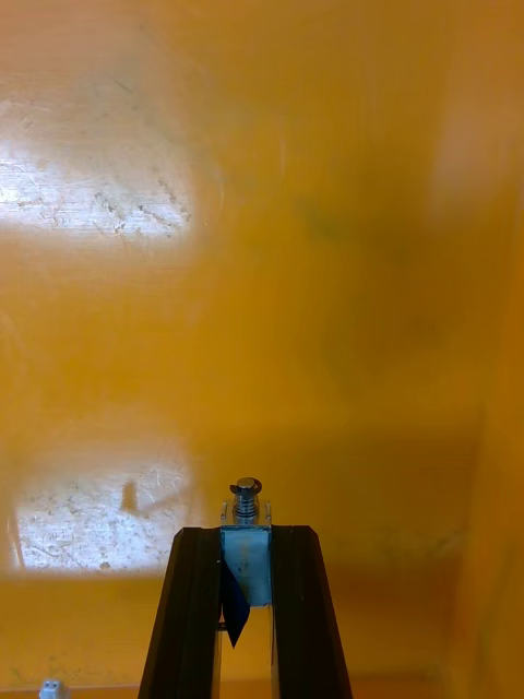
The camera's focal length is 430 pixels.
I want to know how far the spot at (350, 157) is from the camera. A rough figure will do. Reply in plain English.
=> I'd estimate 109 mm.
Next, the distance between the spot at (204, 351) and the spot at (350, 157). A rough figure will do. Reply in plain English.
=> I'd say 64 mm.
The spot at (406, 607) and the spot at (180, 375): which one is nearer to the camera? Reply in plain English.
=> The spot at (180, 375).
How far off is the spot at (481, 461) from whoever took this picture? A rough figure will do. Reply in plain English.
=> Looks like 136 mm.
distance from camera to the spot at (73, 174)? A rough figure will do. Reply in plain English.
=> About 108 mm from the camera.
